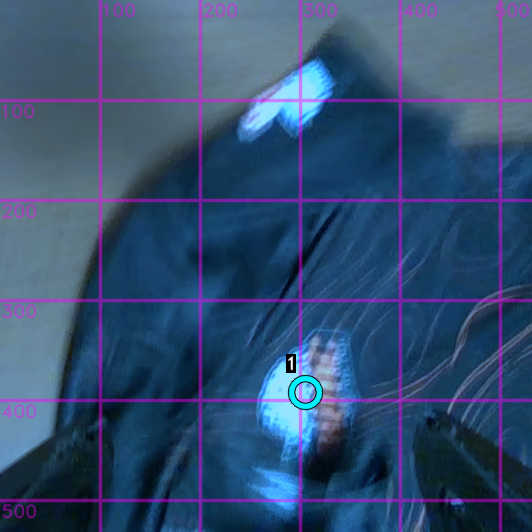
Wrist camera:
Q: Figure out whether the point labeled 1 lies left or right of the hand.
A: right
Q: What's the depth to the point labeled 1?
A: 293 millimeters
